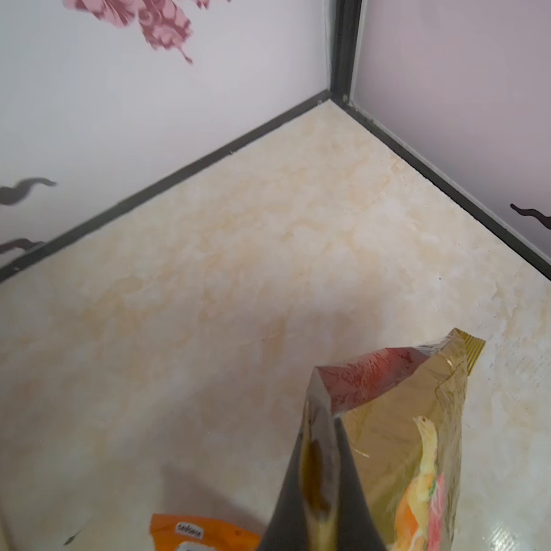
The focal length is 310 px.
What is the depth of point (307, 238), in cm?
42.6
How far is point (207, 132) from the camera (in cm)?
50.0
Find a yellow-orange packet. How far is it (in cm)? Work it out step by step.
Position in the image: (179, 532)
Endpoints: (150, 532), (250, 532)
Apparent span = 250 - 150 = 100 px
True span: about 8.0 cm
Distance = focal length * true span / apparent span = 310 * 8.0 / 100 = 24.8 cm
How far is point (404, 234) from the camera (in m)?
0.43
